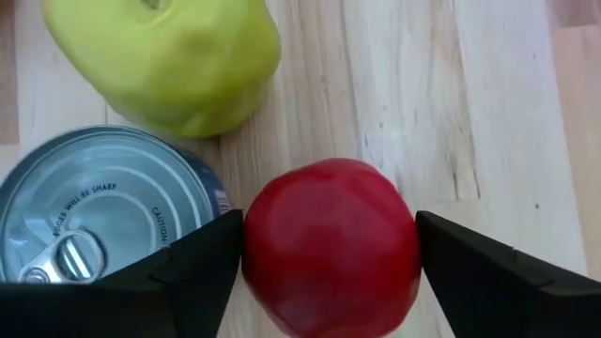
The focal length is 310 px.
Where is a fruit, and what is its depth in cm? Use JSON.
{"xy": [176, 56], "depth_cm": 9.0}
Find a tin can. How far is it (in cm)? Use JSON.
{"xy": [107, 195], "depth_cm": 11.1}
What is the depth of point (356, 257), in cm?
8.5
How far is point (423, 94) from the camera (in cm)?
14.6
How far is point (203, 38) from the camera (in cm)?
9.0
